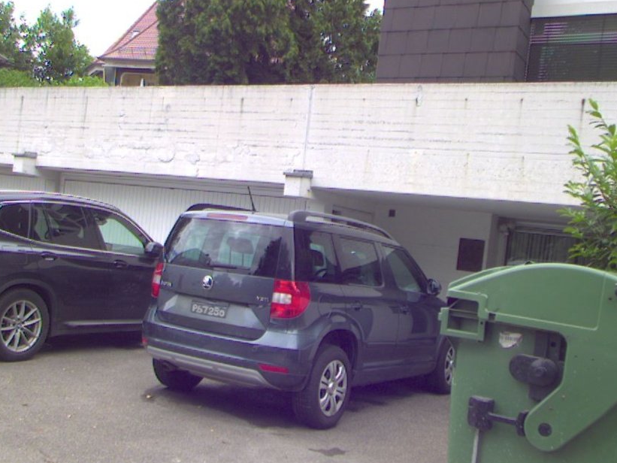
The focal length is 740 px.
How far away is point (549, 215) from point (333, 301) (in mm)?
5006

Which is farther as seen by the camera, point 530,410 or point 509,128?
point 509,128

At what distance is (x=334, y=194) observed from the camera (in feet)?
34.7

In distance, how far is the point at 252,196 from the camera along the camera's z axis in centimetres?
1114

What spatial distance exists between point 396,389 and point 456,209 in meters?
3.68

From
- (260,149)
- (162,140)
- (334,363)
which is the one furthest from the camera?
(162,140)

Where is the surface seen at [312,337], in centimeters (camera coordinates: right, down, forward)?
(2, 77, 559)

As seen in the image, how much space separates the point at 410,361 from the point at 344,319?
269 centimetres

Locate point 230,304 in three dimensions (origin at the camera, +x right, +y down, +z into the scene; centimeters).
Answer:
(-62, 56, 579)

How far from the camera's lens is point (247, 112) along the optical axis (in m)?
10.6

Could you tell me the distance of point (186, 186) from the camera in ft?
38.4

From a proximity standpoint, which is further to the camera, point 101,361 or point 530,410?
point 101,361

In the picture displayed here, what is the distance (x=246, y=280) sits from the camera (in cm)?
574

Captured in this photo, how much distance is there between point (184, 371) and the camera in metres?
6.23

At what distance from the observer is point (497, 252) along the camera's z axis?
1145 cm

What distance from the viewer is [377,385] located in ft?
23.6

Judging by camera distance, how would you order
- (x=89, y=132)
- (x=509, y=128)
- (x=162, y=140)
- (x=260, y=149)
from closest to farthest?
(x=509, y=128) → (x=260, y=149) → (x=162, y=140) → (x=89, y=132)

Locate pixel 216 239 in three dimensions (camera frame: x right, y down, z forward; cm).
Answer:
(-83, 7, 669)

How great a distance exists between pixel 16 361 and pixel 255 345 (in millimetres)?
2866

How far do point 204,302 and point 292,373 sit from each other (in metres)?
0.98

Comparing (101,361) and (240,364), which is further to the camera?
(101,361)

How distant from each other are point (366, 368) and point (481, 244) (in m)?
5.13

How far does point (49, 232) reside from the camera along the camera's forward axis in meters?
7.55
